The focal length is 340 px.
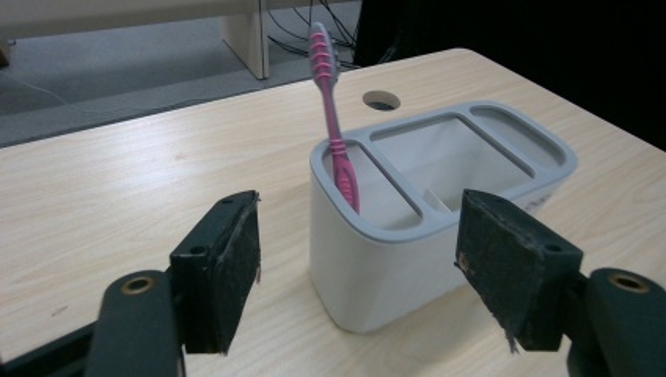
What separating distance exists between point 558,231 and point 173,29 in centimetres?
239.0

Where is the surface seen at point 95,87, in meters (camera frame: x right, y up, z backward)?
(-1.111, 0.474, -1.577)

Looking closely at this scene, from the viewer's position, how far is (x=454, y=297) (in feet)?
0.828

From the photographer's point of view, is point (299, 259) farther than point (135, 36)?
No

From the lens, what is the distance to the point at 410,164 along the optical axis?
0.763 feet

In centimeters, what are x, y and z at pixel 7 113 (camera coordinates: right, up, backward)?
(-133.1, 30.6, -138.3)

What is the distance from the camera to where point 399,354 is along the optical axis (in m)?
0.220

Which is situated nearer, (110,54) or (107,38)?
(110,54)

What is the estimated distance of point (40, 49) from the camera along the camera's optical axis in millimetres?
1782

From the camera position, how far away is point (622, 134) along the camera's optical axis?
43.9 cm

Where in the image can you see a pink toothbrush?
[333, 118]

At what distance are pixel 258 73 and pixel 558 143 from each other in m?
1.728

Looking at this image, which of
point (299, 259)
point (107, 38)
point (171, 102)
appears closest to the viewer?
point (299, 259)

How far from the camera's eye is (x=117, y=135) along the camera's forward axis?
34.9cm

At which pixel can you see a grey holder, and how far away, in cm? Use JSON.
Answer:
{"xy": [377, 275], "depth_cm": 16.8}

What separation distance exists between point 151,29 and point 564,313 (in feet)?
8.304

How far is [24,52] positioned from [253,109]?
6.863 ft

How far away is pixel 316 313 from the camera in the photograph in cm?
23.4

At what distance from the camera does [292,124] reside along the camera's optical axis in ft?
1.277
